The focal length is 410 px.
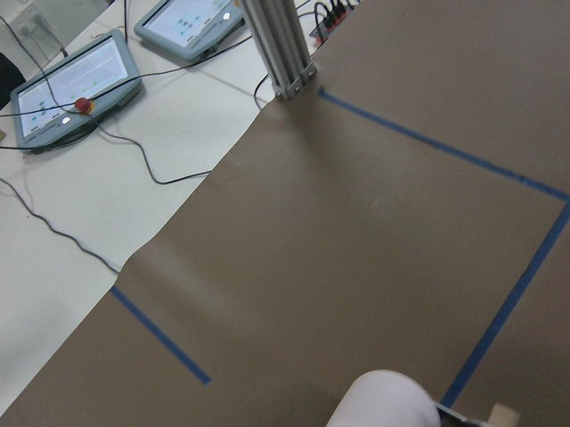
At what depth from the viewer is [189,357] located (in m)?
0.482

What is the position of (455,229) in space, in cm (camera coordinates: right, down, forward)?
(19.0, 1.5, 46.3)

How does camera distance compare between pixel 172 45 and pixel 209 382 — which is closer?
pixel 209 382

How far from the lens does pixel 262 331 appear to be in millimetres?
472

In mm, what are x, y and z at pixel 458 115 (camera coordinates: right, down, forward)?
(218, -127, 523)

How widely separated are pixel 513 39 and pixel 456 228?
288mm

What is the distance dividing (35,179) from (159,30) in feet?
1.340

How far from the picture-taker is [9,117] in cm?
95.1

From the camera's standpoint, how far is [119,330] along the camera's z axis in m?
0.522

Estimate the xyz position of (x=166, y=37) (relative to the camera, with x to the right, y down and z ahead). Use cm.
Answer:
(-25.1, -37.8, 87.8)

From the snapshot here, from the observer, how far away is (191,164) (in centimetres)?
74.7

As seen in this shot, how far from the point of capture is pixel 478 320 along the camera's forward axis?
41.7 cm

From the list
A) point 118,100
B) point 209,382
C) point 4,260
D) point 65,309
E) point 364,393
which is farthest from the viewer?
point 118,100

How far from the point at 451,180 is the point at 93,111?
70.4 centimetres

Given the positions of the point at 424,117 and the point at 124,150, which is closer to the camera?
the point at 424,117

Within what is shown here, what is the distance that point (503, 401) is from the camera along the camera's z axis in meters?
0.382

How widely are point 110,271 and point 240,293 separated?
30.8 centimetres

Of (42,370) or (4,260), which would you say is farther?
(4,260)

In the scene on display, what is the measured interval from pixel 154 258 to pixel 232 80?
0.421 m

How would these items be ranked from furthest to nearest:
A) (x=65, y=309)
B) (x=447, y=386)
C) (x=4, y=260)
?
(x=4, y=260) > (x=65, y=309) > (x=447, y=386)

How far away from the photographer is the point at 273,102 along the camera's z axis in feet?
2.013

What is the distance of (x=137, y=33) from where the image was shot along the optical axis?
3.043 ft

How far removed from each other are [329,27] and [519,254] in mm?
516
